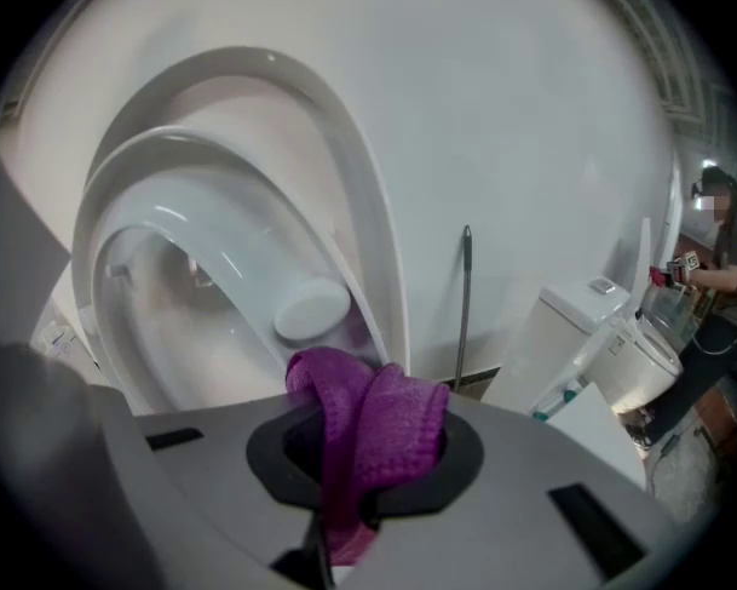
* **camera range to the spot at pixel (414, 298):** 56 centimeters
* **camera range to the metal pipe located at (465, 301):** 54 centimeters
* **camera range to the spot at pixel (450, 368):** 77 centimeters
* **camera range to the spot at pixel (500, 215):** 44 centimeters
